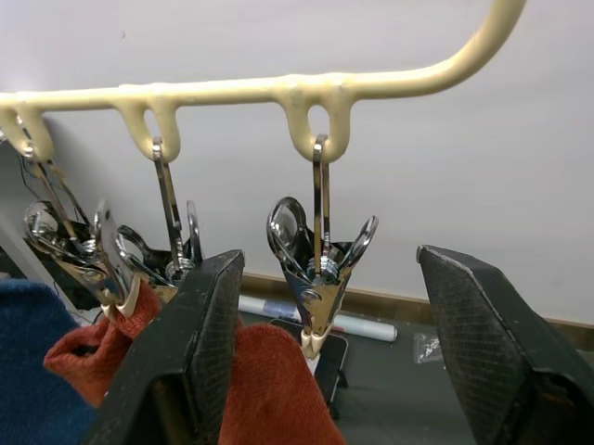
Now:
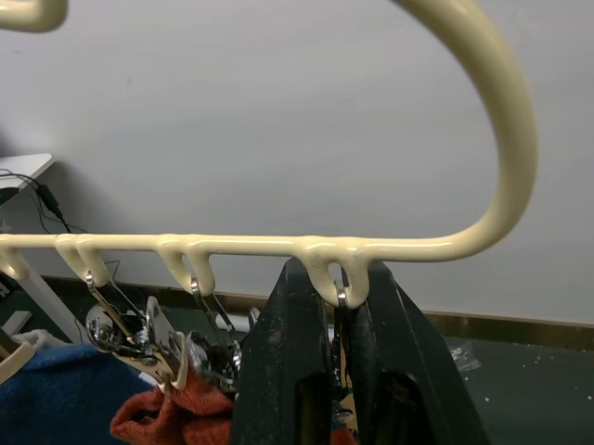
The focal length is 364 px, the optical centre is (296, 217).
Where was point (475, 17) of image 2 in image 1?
out of view
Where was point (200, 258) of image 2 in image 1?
moved
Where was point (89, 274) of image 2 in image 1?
on the gripper
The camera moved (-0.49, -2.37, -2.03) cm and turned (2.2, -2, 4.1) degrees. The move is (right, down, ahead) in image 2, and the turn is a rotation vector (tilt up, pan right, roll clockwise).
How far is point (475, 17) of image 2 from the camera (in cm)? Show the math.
Same point in image 1: out of view, so can't triangulate
Depth by eye ≈ 5.3 cm
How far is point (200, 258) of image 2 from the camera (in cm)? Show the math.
Same point in image 1: it moved, so can't triangulate
Depth by eye ≈ 8.4 cm
